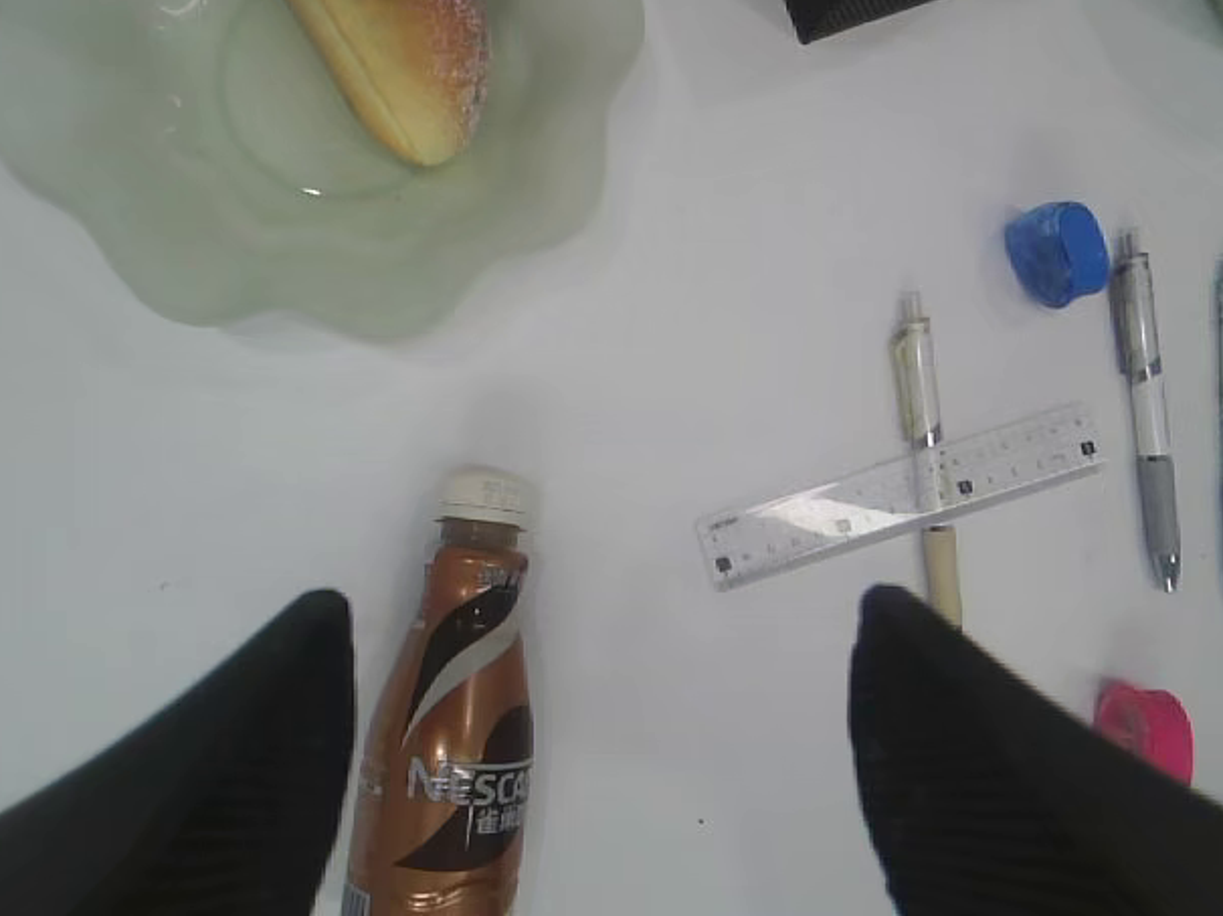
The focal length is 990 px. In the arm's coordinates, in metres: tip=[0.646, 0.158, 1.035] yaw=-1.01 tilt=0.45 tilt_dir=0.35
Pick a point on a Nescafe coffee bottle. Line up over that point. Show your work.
Nescafe coffee bottle: pixel (443, 793)
Where the gripper would land: (527, 529)
Offset right in the image ~ -0.027 m
Offset up in the image ~ -0.082 m
Image right, in the arm's axes = (cos(yaw), sin(yaw)) = (cos(-1.01), sin(-1.01)) = (0.532, -0.847)
Image up, in the arm's axes = (-sin(yaw), cos(yaw)) = (0.847, 0.532)
Move = offset right * image right + offset up * image up = -0.027 * (0.532, -0.847) + (-0.082) * (0.847, 0.532) = (-0.084, -0.021) m
New position = tip + move = (0.646, 0.158) + (-0.084, -0.021) = (0.562, 0.137) m
Length of the move = sqrt((-0.084)**2 + (-0.021)**2) = 0.087 m
Lined up to begin with (within 0.02 m)? 0.087 >= 0.02, so no
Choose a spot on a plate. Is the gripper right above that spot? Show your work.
Plate: pixel (164, 102)
Where the gripper would land: (527, 529)
Offset right in the image ~ -0.136 m
Offset up in the image ~ 0.157 m
Image right, in the arm's axes = (cos(yaw), sin(yaw)) = (cos(-1.01), sin(-1.01)) = (0.532, -0.847)
Image up, in the arm's axes = (-sin(yaw), cos(yaw)) = (0.847, 0.532)
Move = offset right * image right + offset up * image up = -0.136 * (0.532, -0.847) + 0.157 * (0.847, 0.532) = (0.061, 0.199) m
New position = tip + move = (0.646, 0.158) + (0.061, 0.199) = (0.707, 0.357) m
Length of the move = sqrt(0.061**2 + 0.199**2) = 0.208 m
Lined up (within 0.02 m)? 0.208 >= 0.02, so no
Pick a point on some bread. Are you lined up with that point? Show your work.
Bread: pixel (393, 15)
Where the gripper would land: (527, 529)
Offset right in the image ~ -0.048 m
Offset up in the image ~ 0.173 m
Image right, in the arm's axes = (cos(yaw), sin(yaw)) = (cos(-1.01), sin(-1.01)) = (0.532, -0.847)
Image up, in the arm's axes = (-sin(yaw), cos(yaw)) = (0.847, 0.532)
Move = offset right * image right + offset up * image up = -0.048 * (0.532, -0.847) + 0.173 * (0.847, 0.532) = (0.121, 0.133) m
New position = tip + move = (0.646, 0.158) + (0.121, 0.133) = (0.767, 0.291) m
Length of the move = sqrt(0.121**2 + 0.133**2) = 0.180 m
Lined up (within 0.02 m)? 0.180 >= 0.02, so no
